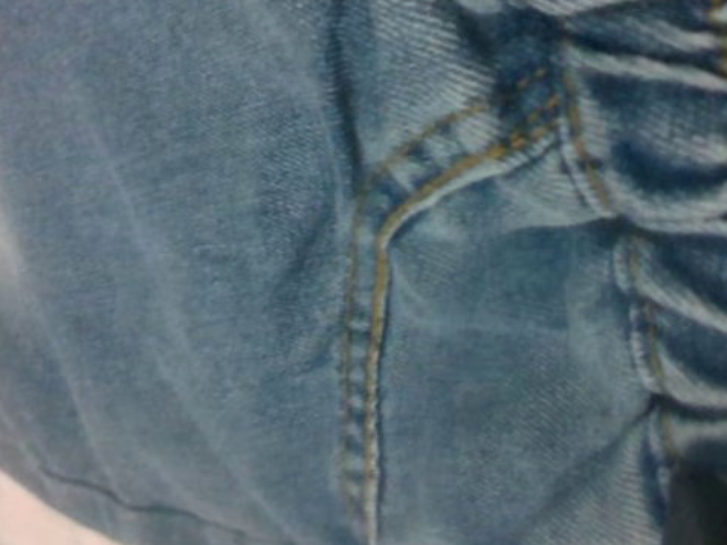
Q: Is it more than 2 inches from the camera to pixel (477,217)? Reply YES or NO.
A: YES
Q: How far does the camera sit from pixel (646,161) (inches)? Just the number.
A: 4.1
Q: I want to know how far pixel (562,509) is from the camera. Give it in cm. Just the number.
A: 13.5
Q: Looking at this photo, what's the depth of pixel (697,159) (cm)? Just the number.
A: 9.9
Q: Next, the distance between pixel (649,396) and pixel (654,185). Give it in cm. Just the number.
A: 2.9
